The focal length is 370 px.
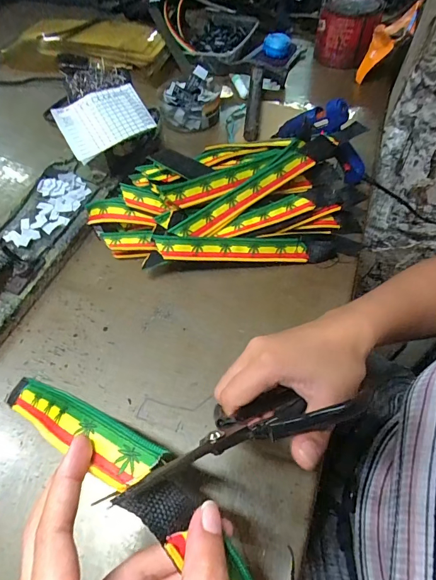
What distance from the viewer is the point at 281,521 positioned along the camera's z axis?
292 millimetres

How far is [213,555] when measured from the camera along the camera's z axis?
6.27 inches

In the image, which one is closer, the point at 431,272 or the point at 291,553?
the point at 291,553

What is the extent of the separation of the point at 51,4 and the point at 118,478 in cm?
112.2

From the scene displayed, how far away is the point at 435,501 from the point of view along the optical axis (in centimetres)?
22.1

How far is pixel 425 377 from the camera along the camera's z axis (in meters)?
0.28

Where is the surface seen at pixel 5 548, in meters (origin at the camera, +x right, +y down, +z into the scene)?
(-0.167, 0.204, 0.290)

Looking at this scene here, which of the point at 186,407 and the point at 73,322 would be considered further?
the point at 73,322

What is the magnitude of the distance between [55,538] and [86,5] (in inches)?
42.22

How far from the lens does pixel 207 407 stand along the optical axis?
0.34 metres

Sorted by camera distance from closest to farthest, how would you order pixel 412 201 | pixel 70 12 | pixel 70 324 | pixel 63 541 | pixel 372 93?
1. pixel 63 541
2. pixel 70 324
3. pixel 412 201
4. pixel 372 93
5. pixel 70 12

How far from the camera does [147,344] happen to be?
0.38 m

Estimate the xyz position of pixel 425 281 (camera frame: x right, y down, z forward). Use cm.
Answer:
(19.1, -0.8, 33.7)

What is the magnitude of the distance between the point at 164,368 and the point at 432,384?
0.760 ft

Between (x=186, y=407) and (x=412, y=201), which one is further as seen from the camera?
(x=412, y=201)

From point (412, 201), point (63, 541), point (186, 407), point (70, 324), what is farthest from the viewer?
point (412, 201)

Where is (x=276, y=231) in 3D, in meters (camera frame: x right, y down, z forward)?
(0.068, -0.068, 0.425)

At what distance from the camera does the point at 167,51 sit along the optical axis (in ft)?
2.13

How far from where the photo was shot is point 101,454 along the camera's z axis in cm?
18.6

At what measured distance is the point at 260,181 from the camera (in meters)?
0.42

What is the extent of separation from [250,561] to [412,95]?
21.69 inches

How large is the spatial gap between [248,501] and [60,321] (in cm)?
25.8

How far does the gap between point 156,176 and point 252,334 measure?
8.25 inches
